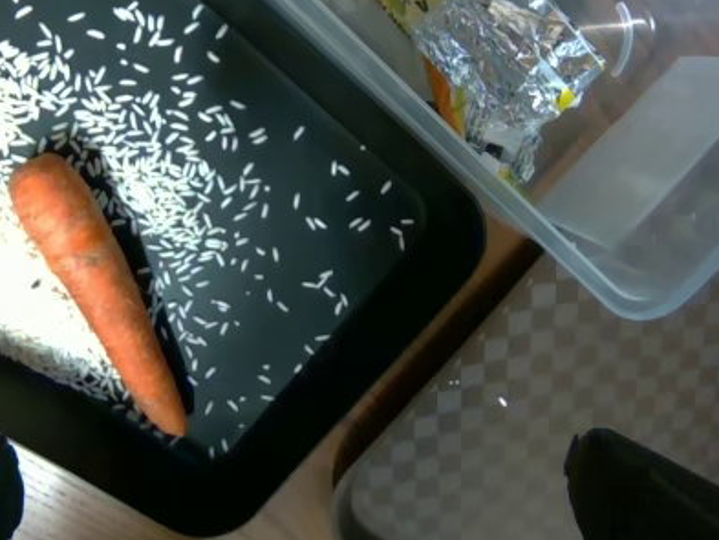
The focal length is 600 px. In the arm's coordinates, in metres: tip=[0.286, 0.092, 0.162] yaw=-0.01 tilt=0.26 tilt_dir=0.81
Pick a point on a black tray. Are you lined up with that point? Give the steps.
Black tray: pixel (304, 418)
Spot straight below the gripper: (218, 227)
Offset right in the picture ~ 0.037 m
Offset up in the picture ~ -0.087 m
Picture right, in the arm's axes = (cos(yaw), sin(yaw)) = (cos(-0.01), sin(-0.01)) = (1.000, -0.010)
Picture up, in the arm's axes = (-sin(yaw), cos(yaw)) = (0.010, 1.000)
Move = offset right * picture right + offset up * picture up = 0.037 * (1.000, -0.010) + (-0.087) * (0.010, 1.000) = (0.036, -0.087) m
Goal = tip + move = (0.286, 0.092) + (0.036, -0.087) = (0.322, 0.005) m
Distance to move = sqrt(0.036**2 + (-0.087)**2) = 0.094 m
Lined up (within 0.02 m)? 0.094 >= 0.02, so no
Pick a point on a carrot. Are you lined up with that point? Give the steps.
Carrot: pixel (96, 306)
Spot straight below the gripper: (218, 227)
Offset right in the picture ~ -0.050 m
Offset up in the picture ~ -0.025 m
Picture right, in the arm's axes = (cos(yaw), sin(yaw)) = (cos(-0.01), sin(-0.01)) = (1.000, -0.010)
Picture up, in the arm's axes = (-sin(yaw), cos(yaw)) = (0.010, 1.000)
Move = offset right * picture right + offset up * picture up = -0.050 * (1.000, -0.010) + (-0.025) * (0.010, 1.000) = (-0.050, -0.025) m
Goal = tip + move = (0.286, 0.092) + (-0.050, -0.025) = (0.236, 0.067) m
Distance to move = sqrt((-0.050)**2 + (-0.025)**2) = 0.056 m
Lined up (within 0.02 m)? 0.056 >= 0.02, so no
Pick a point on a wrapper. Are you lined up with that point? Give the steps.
Wrapper: pixel (469, 15)
Spot straight below the gripper: (218, 227)
Offset right in the picture ~ 0.093 m
Offset up in the picture ~ 0.086 m
Picture right, in the arm's axes = (cos(yaw), sin(yaw)) = (cos(-0.01), sin(-0.01)) = (1.000, -0.010)
Picture up, in the arm's axes = (-sin(yaw), cos(yaw)) = (0.010, 1.000)
Move = offset right * picture right + offset up * picture up = 0.093 * (1.000, -0.010) + 0.086 * (0.010, 1.000) = (0.094, 0.085) m
Goal = tip + move = (0.286, 0.092) + (0.094, 0.085) = (0.380, 0.177) m
Distance to move = sqrt(0.094**2 + 0.085**2) = 0.127 m
Lined up (within 0.02 m)? 0.127 >= 0.02, so no
